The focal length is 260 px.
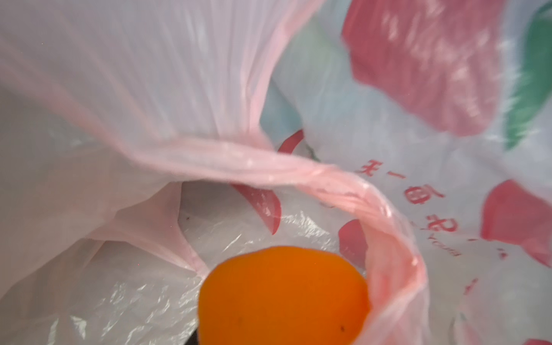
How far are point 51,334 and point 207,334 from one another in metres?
0.207

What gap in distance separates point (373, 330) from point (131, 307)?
0.205 metres

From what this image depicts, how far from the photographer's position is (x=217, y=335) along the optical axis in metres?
0.062

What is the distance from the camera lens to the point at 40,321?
197 mm

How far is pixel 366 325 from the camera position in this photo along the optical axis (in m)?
0.066

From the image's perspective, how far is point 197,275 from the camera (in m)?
0.220

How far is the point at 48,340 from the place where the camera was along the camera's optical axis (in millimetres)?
195

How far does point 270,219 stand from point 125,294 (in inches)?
4.92

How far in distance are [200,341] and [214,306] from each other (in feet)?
0.044

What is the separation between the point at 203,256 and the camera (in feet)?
0.738

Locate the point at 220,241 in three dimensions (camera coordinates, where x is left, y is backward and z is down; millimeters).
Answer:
(47, -230, 56)

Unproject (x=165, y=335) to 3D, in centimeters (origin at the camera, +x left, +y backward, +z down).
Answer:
(8.4, -20.7, 11.8)

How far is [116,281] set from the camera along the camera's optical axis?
0.211 m

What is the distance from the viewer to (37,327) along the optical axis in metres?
0.196
